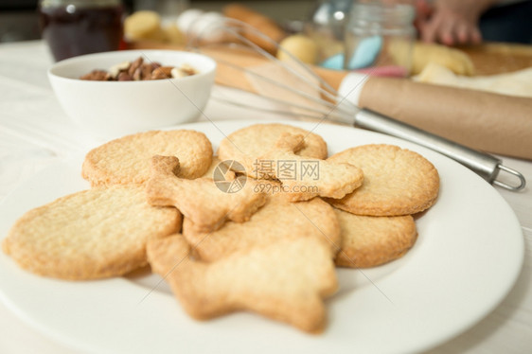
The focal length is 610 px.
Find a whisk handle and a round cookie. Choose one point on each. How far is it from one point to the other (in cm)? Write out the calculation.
Whisk handle: pixel (441, 147), depth ≈ 31.9 cm
Round cookie: pixel (268, 229), depth ≈ 24.9 cm
Difference across the image ≈ 9.8 cm
Depth difference = 31.9 − 24.9 = 7.0 cm
Straight-line distance = √(difference across the image² + depth difference²) = √(9.8² + 7.0²) = 12.0 cm
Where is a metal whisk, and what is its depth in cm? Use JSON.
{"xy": [314, 96], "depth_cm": 41.2}
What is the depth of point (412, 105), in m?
0.363
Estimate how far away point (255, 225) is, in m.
0.252
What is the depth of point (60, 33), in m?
0.448
